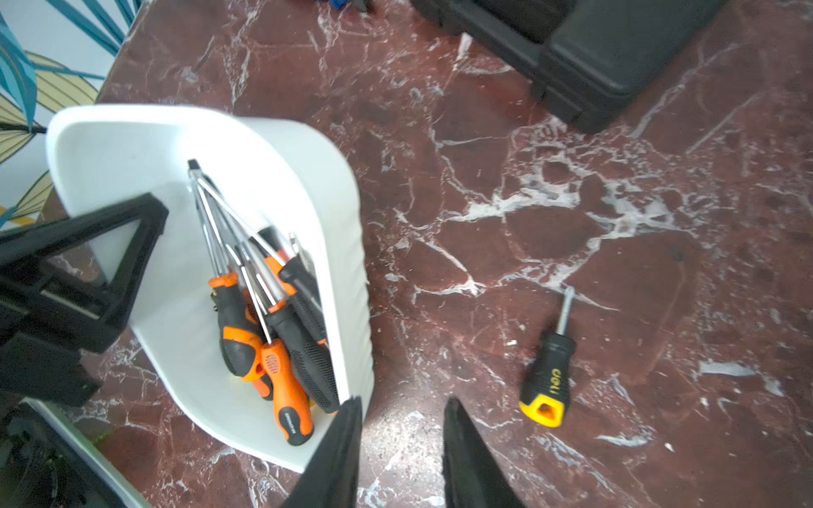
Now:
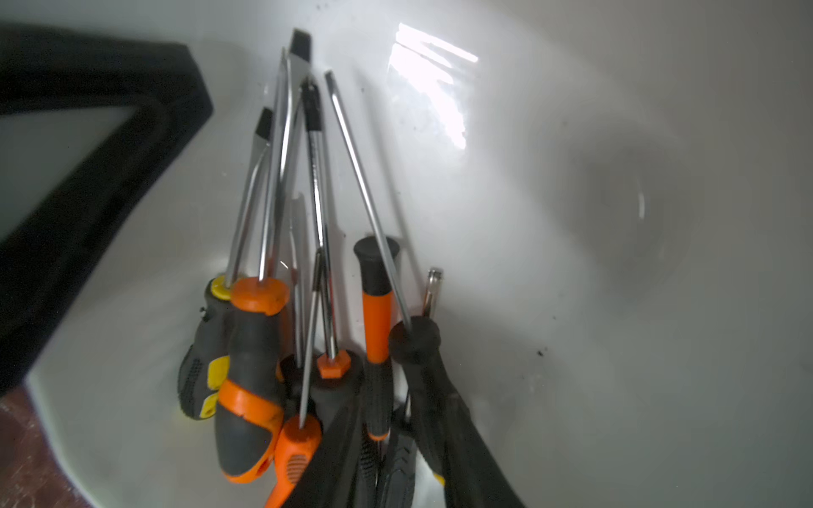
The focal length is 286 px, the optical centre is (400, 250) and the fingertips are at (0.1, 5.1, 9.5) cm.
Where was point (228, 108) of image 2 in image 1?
[179, 207]
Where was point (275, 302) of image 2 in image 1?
[228, 279]
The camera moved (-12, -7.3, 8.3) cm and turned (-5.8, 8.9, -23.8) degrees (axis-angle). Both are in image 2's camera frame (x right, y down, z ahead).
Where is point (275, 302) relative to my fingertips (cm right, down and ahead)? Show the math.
In image 1: (228, 279)
Lens distortion: small
Corrected for the turn = (228, 279) rotated by (5.8, -8.9, 23.8) degrees = (170, 162)
Disparity in y = 162 - 302 = -140 px
Pixels from centre = 162 - 250 = -88 px
Depth = (focal length * move down - pixels from centre * move ahead) / disparity = (286 * (-7.3) - (-88) * 8.3) / (-140) = (-2087.8 - (-730.4)) / (-140) = -1357.4 / (-140) = 9.7 cm
Right of the camera ~ -4.2 cm
Down from the camera ~ 1.6 cm
Offset = (right, down, depth) - fingertips = (-4.2, 1.6, 9.7) - (0.1, 5.1, 9.5) = (-4.3, -3.5, 0.2) cm
Between the fingers? no
